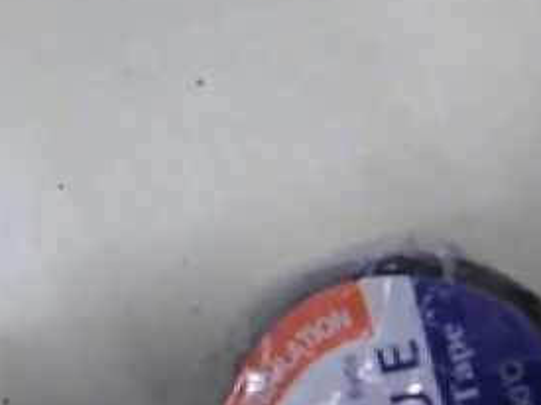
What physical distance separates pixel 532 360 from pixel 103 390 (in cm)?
6.1

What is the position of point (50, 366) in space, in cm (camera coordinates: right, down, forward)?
(-3.2, 2.4, 14.4)

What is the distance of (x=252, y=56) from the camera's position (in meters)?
0.149

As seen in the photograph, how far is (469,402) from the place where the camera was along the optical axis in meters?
0.131

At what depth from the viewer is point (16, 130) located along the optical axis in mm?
146

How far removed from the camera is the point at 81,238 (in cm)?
14.6

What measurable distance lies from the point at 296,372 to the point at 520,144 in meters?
0.051

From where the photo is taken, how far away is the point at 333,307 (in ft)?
0.433

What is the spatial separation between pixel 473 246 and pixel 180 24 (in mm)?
57

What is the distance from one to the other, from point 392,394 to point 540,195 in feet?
0.134

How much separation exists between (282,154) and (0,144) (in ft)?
0.139

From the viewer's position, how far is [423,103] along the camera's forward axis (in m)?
0.150

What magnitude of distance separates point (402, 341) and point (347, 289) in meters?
0.010

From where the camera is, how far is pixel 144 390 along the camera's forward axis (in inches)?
5.67

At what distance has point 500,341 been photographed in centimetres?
13.1

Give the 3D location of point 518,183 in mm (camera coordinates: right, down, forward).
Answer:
(38, -3, 150)

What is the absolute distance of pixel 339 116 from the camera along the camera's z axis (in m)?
0.149

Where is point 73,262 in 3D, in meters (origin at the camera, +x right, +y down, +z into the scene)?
(-0.029, 0.009, 0.145)
